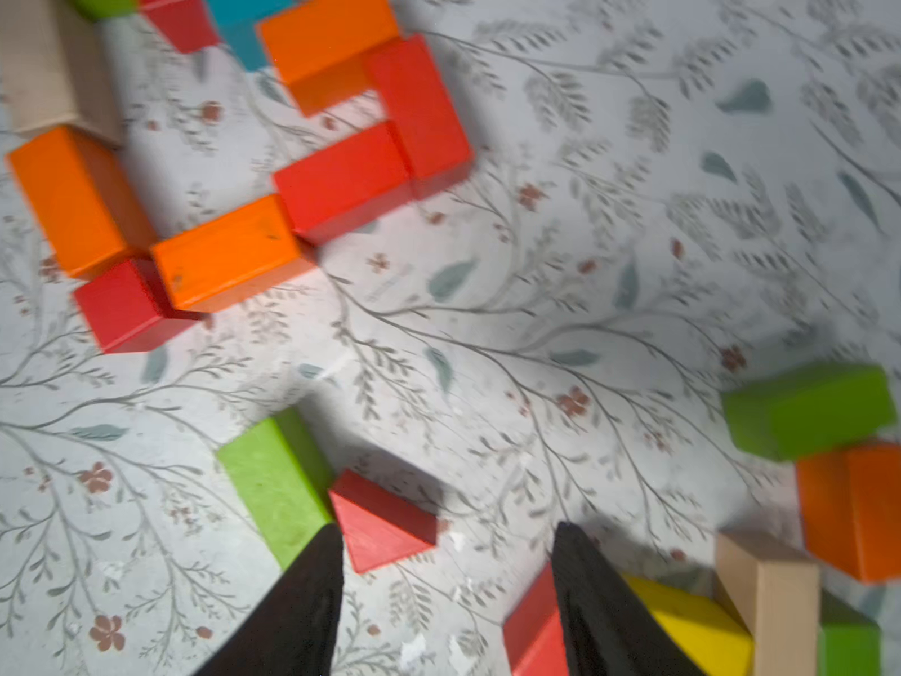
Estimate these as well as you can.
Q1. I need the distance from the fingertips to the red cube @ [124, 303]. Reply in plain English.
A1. About 0.176 metres.

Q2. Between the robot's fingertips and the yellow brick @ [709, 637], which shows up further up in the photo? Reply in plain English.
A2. In the photo, the robot's fingertips appear further up.

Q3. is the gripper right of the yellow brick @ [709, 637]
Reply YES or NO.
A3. NO

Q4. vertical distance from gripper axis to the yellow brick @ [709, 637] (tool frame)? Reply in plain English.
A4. 0.111 metres down in the wrist view.

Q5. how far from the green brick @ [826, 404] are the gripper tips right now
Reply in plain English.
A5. Around 0.197 metres to the green brick @ [826, 404].

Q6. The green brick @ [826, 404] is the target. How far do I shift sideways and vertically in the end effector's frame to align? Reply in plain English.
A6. It's 0.176 metres right and 0.022 metres down in the gripper's frame.

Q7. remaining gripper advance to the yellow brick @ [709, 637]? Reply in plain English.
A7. Roughly 0.038 metres ahead of the tips.

